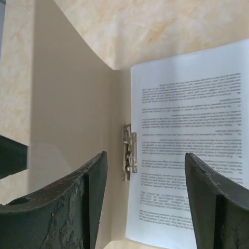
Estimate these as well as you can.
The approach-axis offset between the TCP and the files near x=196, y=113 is 0.154 m.
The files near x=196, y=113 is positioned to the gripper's right.
